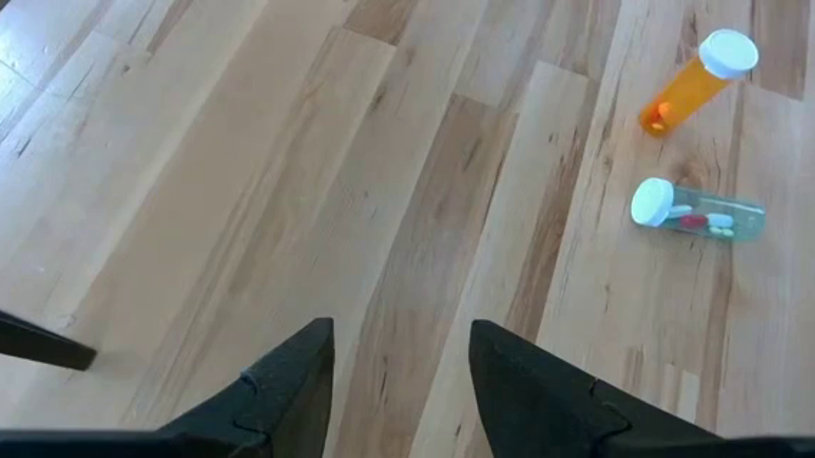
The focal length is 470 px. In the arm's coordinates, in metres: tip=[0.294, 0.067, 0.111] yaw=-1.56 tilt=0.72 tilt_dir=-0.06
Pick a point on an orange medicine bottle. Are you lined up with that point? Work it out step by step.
Orange medicine bottle: at (726, 59)
Where the gripper would land if lowered vertically: (373, 392)
Gap right in the image ~ 0.175 m
Gap up in the image ~ 0.158 m
Image right, in the arm's axes = (cos(yaw), sin(yaw)) = (cos(-1.56), sin(-1.56)) = (0.011, -1.000)
Image up, in the arm's axes = (-sin(yaw), cos(yaw)) = (1.000, 0.011)
Move = gap right * image right + gap up * image up = 0.175 * (0.011, -1.000) + 0.158 * (1.000, 0.011) = (0.160, -0.173) m
New position = tip + move = (0.294, 0.067) + (0.160, -0.173) = (0.454, -0.106) m
Distance to move = sqrt(0.160**2 + (-0.173)**2) = 0.236 m
Lined up (within 0.02 m)? 0.236 >= 0.02, so no
